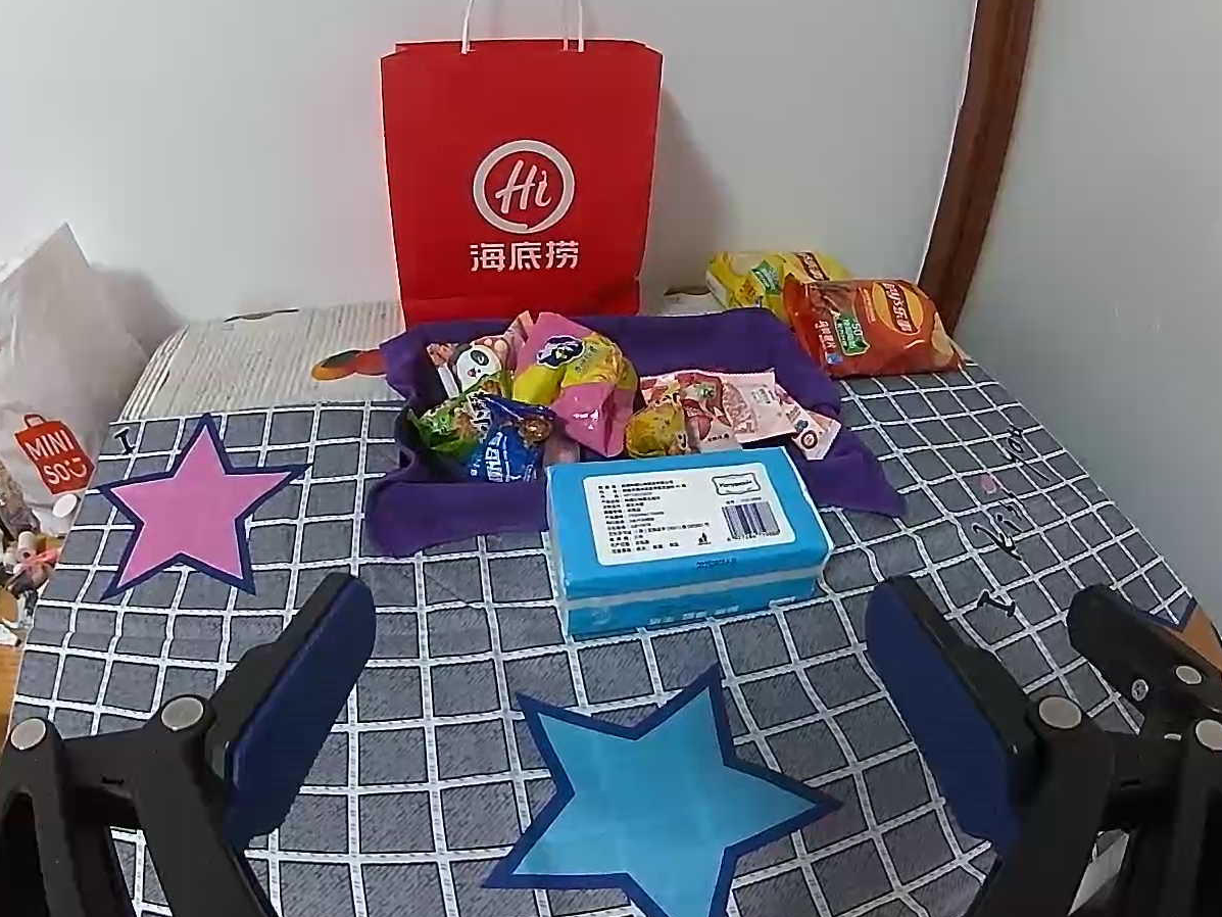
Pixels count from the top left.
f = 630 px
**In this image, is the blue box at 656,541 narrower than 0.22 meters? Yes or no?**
yes

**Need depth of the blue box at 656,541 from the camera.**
about 33.7 centimeters

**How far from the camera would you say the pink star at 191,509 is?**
about 38.2 centimeters

